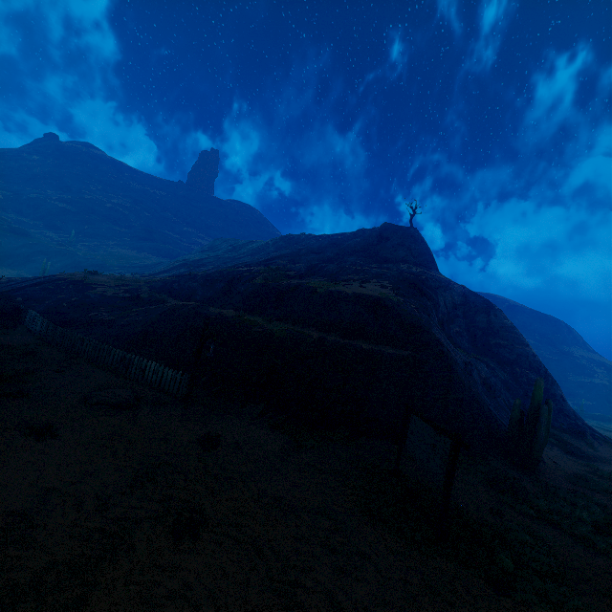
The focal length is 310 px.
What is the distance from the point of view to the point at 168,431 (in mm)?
8578

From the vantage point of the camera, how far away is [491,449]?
559 inches

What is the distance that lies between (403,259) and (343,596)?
34292 millimetres

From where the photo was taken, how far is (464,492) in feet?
31.1

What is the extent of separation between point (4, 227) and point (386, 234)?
82455 mm

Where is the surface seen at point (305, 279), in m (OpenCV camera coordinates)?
(-0.04, -2.34, 27.19)

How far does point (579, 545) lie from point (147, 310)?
78.7 ft

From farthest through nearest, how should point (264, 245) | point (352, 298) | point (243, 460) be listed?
1. point (264, 245)
2. point (352, 298)
3. point (243, 460)

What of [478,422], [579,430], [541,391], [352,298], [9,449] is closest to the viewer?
[9,449]

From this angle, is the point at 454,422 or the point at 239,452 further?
the point at 454,422

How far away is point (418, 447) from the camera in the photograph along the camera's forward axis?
8.64m

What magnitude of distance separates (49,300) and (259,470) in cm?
2479

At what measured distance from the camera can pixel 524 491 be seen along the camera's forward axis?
1024cm

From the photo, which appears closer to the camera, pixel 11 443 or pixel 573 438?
pixel 11 443

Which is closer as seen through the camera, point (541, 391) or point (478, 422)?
point (541, 391)

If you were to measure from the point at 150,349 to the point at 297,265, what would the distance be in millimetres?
20341

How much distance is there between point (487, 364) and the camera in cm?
2575

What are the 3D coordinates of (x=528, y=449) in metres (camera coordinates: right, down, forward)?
(9.91, 6.41, 13.63)

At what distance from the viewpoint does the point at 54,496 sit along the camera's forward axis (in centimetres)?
520

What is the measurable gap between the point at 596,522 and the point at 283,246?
48290mm

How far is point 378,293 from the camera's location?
21094 millimetres

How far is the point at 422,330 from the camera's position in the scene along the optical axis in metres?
17.1

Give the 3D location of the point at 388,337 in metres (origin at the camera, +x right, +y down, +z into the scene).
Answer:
(4.58, 1.72, 16.95)
